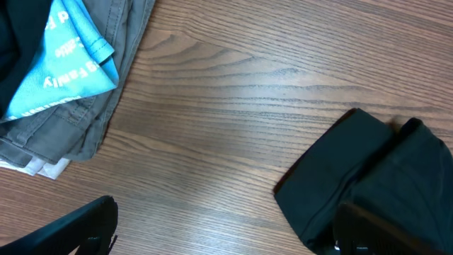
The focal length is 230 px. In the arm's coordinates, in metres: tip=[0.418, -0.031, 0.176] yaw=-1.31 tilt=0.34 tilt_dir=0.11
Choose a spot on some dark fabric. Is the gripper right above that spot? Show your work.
Dark fabric: pixel (379, 168)
Where the gripper would land: (218, 138)
Error right in the image: about 0.187 m
Error up in the image: about -0.031 m
Image right, in the arm's axes = (cos(yaw), sin(yaw)) = (cos(-1.31), sin(-1.31)) = (0.258, -0.966)
Image up, in the arm's axes = (-sin(yaw), cos(yaw)) = (0.966, 0.258)
Move = error right * image right + error up * image up = 0.187 * (0.258, -0.966) + (-0.031) * (0.966, 0.258) = (0.018, -0.189) m
Target = tip + move = (0.418, -0.031) + (0.018, -0.189) = (0.436, -0.220) m
Distance to move = sqrt(0.018^2 + (-0.189)^2) = 0.190 m
Lined up (within 0.02 m)? 0.190 >= 0.02, so no
